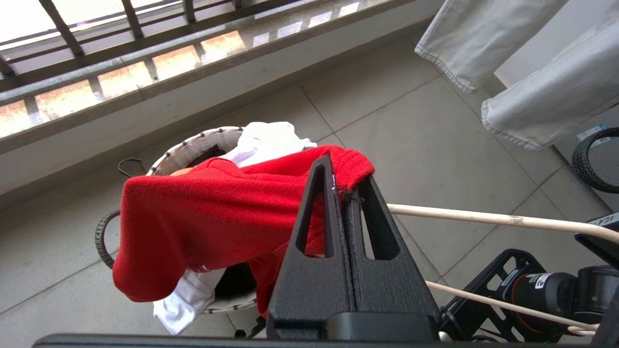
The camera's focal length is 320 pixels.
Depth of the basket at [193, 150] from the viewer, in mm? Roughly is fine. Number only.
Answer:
677
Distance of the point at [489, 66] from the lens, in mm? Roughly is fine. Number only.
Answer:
685
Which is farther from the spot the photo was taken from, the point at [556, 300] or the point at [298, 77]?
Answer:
point at [298, 77]
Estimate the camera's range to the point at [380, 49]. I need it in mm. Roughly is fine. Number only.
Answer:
1346
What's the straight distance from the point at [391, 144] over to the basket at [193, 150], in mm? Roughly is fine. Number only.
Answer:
761
